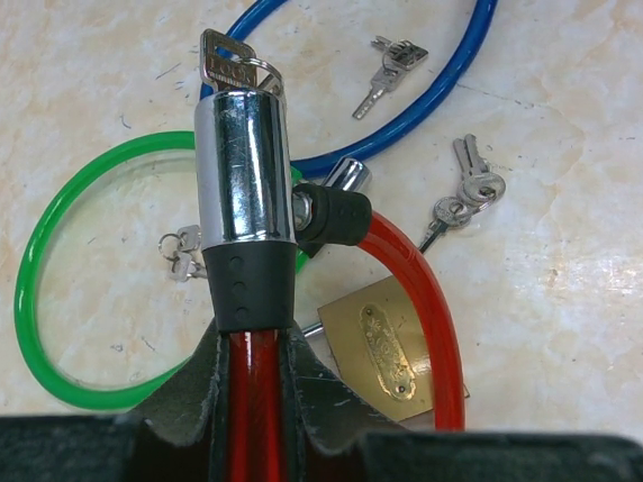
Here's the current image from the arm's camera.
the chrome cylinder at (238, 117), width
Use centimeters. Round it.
2
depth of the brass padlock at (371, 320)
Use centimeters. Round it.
24
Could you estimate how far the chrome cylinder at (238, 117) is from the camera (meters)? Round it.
0.12
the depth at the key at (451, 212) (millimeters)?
252
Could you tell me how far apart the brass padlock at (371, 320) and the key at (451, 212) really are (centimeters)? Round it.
7
